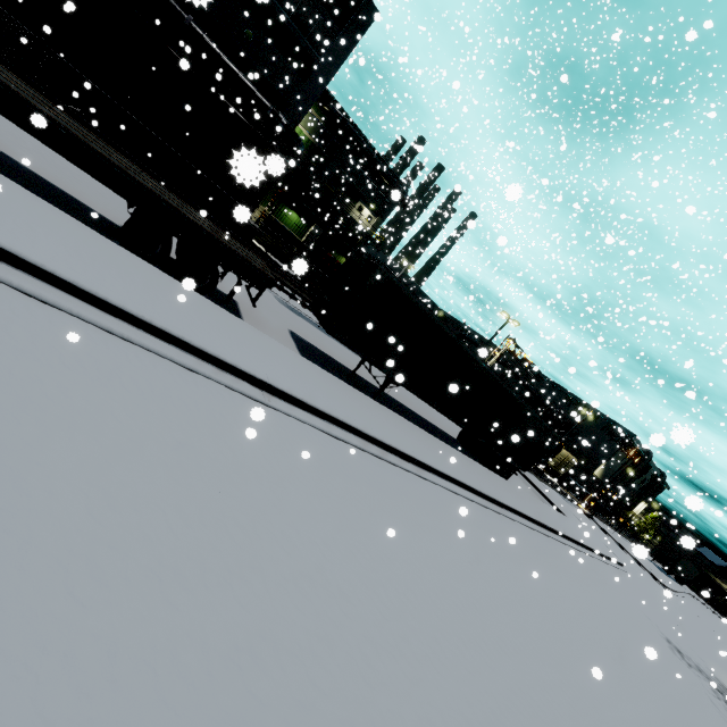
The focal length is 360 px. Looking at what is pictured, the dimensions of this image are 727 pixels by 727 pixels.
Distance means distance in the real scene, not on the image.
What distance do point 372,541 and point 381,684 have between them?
6.62 ft

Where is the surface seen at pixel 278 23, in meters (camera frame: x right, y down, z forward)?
(-4.49, -18.05, 19.28)

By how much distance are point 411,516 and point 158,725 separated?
562 cm

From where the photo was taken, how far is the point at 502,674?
16.5 ft

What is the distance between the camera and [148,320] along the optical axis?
5.60m

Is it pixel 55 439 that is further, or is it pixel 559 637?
pixel 559 637

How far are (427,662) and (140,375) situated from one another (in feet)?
16.4

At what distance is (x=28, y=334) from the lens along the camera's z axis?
402 centimetres

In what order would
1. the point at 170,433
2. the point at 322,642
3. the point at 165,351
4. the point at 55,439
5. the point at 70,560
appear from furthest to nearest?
1. the point at 165,351
2. the point at 170,433
3. the point at 322,642
4. the point at 55,439
5. the point at 70,560

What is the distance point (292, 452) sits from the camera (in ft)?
19.6

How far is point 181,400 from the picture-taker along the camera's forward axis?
16.4 feet

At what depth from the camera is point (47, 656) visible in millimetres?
2074

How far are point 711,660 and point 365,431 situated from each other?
82.5ft

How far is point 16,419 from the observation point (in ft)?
10.2

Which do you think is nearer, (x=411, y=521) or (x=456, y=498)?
(x=411, y=521)

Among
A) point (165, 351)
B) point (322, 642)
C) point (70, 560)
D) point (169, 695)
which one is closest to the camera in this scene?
point (169, 695)

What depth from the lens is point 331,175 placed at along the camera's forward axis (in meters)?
38.7

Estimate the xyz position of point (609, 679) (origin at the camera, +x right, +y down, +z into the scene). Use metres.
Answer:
(5.08, 6.53, 7.50)

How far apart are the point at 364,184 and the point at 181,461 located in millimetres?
42413

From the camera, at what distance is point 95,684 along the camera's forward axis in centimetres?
213

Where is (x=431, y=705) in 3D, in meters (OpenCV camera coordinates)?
(0.69, 3.49, 3.70)

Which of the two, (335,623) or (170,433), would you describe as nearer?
(335,623)

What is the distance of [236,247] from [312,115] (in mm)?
33039
